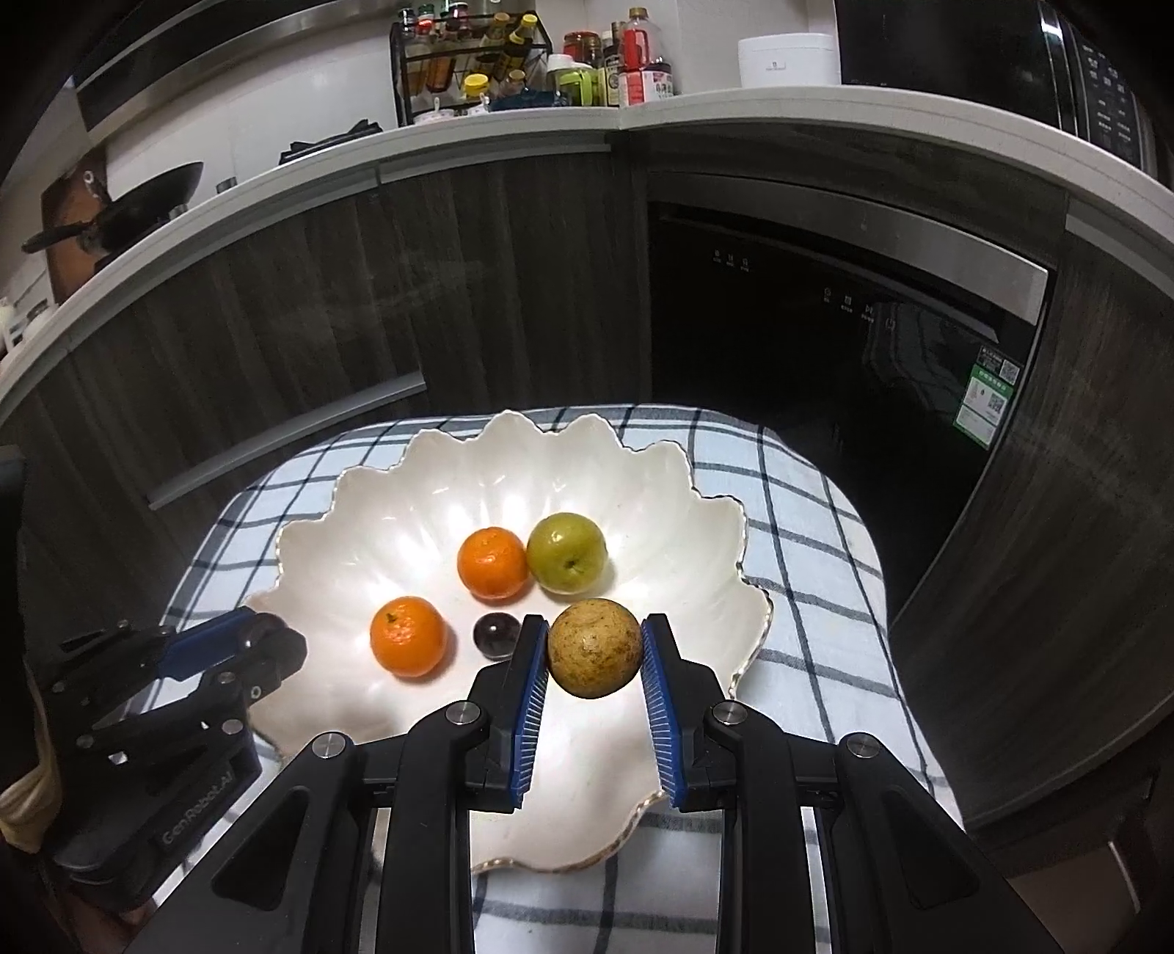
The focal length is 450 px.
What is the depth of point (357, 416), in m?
0.650
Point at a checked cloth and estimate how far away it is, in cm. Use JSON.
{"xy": [800, 529], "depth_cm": 29.6}
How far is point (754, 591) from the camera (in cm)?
19.0
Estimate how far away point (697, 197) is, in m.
0.500
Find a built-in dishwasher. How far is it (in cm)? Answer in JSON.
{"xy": [844, 353], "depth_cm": 41.4}
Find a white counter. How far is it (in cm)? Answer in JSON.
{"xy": [514, 125], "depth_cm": 45.8}
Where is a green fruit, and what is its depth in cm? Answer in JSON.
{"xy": [567, 552], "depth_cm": 24.8}
